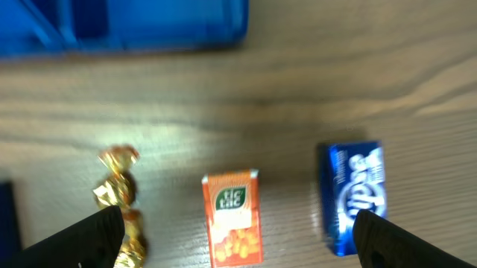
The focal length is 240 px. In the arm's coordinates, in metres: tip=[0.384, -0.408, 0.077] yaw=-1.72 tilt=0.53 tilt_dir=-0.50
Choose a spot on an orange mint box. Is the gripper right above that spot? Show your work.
Orange mint box: pixel (229, 188)
Going straight down, the gripper lands at: (220, 190)
Gap right in the picture ≈ 0.006 m
Gap up in the picture ≈ 0.002 m
Picture right, in the arm's axes = (cos(yaw), sin(yaw)) = (cos(-1.72), sin(-1.72)) = (-0.149, -0.989)
Picture up, in the arm's axes = (-sin(yaw), cos(yaw)) = (0.989, -0.149)
Move = gap right × picture right + gap up × picture up = 0.006 × (-0.149, -0.989) + 0.002 × (0.989, -0.149) = (0.001, -0.006) m
New position = tip + move = (0.384, -0.408) + (0.001, -0.006) = (0.385, -0.414) m
Distance to move = √(0.001² + (-0.006)²) = 0.006 m
Lined up (within 0.02 m)? 0.006 < 0.02, so yes
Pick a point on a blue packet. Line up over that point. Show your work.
Blue packet: pixel (352, 182)
Going straight down, the gripper lands at: (220, 190)
Gap right in the picture ≈ 0.086 m
Gap up in the picture ≈ 0.007 m
Picture right, in the arm's axes = (cos(yaw), sin(yaw)) = (cos(-1.72), sin(-1.72)) = (-0.149, -0.989)
Picture up, in the arm's axes = (-sin(yaw), cos(yaw)) = (0.989, -0.149)
Move = gap right × picture right + gap up × picture up = 0.086 × (-0.149, -0.989) + 0.007 × (0.989, -0.149) = (-0.006, -0.086) m
New position = tip + move = (0.384, -0.408) + (-0.006, -0.086) = (0.378, -0.494) m
Distance to move = √((-0.006)² + (-0.086)²) = 0.086 m
Lined up before moving (within 0.02 m)? 0.086 ≥ 0.02, so no
